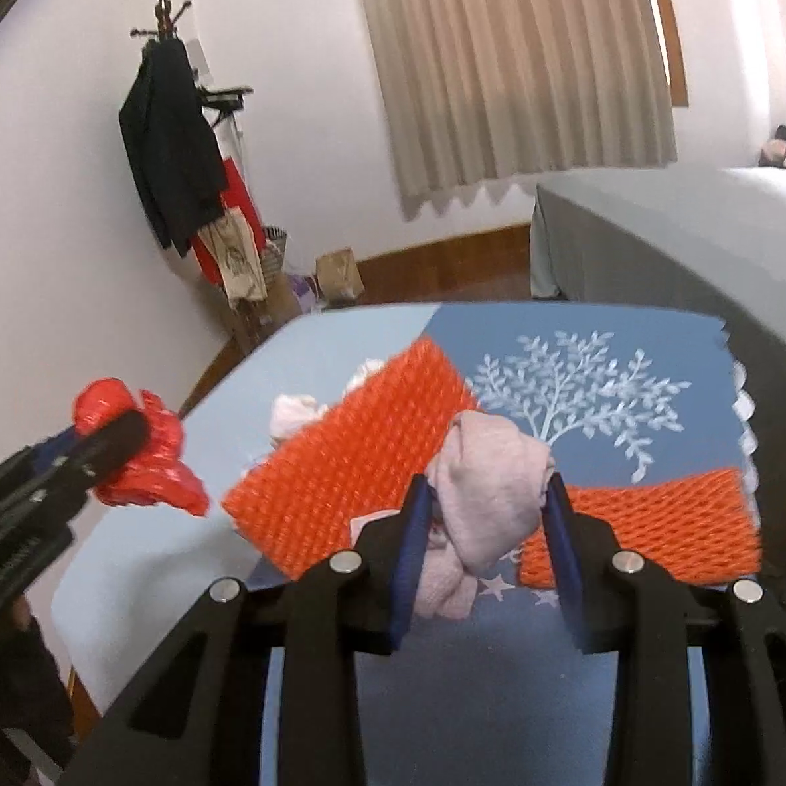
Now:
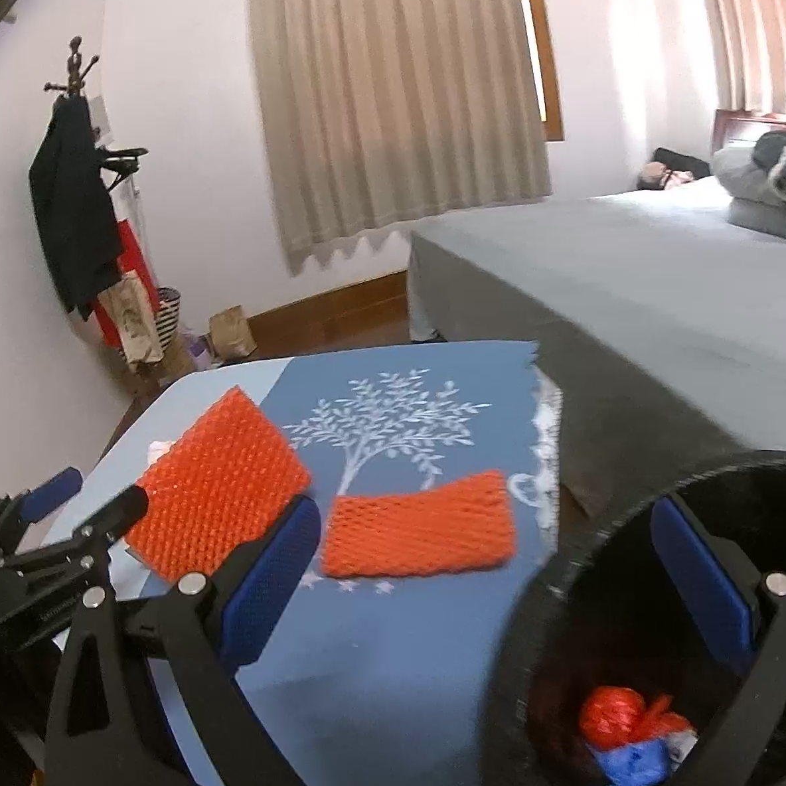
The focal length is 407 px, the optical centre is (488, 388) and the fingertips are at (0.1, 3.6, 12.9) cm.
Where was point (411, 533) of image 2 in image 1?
[639, 538]
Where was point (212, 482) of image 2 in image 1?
[393, 456]
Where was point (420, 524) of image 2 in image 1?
[649, 527]
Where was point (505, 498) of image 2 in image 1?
[745, 504]
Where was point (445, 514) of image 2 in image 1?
[680, 517]
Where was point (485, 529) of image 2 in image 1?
[729, 540]
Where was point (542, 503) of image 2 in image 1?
[754, 505]
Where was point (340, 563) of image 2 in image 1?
[542, 568]
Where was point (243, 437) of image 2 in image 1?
[435, 404]
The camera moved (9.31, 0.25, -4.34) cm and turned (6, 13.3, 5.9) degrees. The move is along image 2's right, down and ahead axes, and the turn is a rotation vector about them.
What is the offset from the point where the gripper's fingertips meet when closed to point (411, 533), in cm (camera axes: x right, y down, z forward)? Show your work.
Same point in image 1: (639, 538)
Lens distortion: too large to triangulate
Estimated depth ≈ 24.9 cm
Right of the camera ≈ -5.0 cm
Down from the camera ≈ 9.4 cm
Offset = (right, down, depth) - fingertips = (-5.0, 9.4, 24.9) - (0.1, 3.6, 12.9) = (-5.1, 5.8, 12.0) cm
Is that point where the fingertips would close? no
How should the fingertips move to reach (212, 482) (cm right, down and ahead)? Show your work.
Same point in image 1: (393, 456)
Lens distortion: too large to triangulate
Estimated depth ≈ 22.5 cm
Right of the camera ≈ -18.8 cm
Down from the camera ≈ 6.4 cm
Offset = (right, down, depth) - fingertips = (-18.8, 6.4, 22.5) - (0.1, 3.6, 12.9) = (-18.9, 2.8, 9.6) cm
Is that point where the fingertips would close? no
